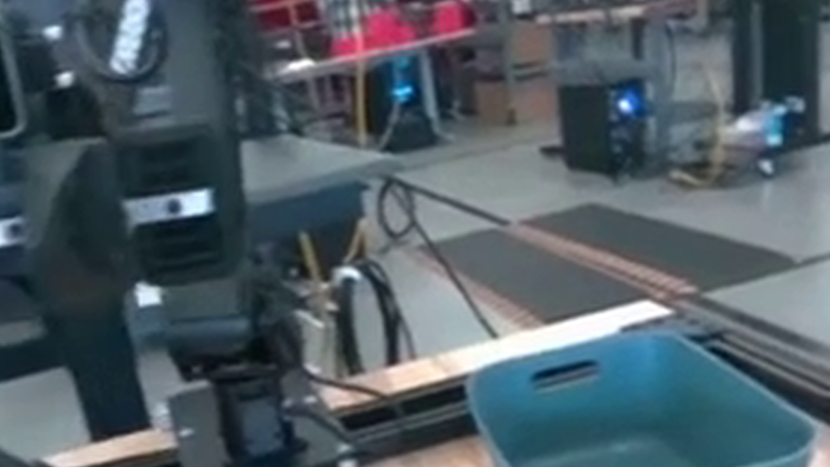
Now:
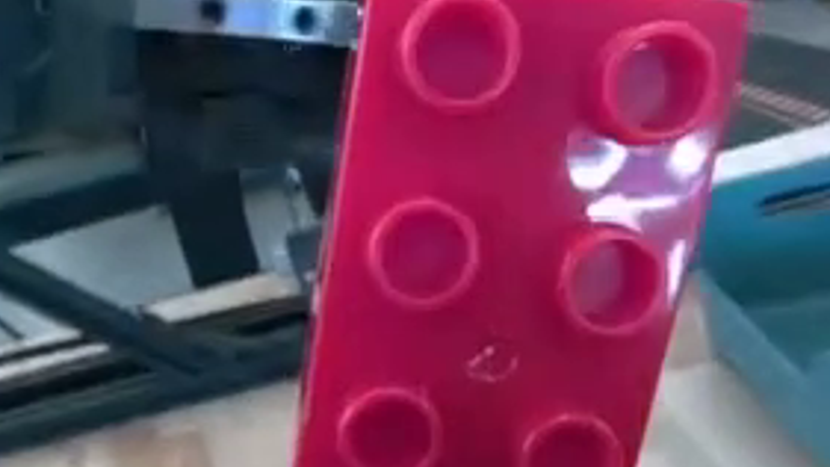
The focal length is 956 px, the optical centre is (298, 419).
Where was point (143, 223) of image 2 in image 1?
[46, 383]
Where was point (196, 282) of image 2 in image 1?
[92, 435]
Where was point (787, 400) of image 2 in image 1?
out of view
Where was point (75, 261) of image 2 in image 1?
out of view
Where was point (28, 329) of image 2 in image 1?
out of view
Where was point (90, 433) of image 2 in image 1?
out of view
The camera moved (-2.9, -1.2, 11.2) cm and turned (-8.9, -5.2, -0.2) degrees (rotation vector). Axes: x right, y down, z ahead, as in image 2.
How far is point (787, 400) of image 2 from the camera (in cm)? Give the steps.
Same point in image 1: out of view, so can't triangulate
Estimated depth ≈ 41.5 cm
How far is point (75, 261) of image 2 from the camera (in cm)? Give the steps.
Same point in image 1: out of view, so can't triangulate
Estimated depth ≈ 96.5 cm
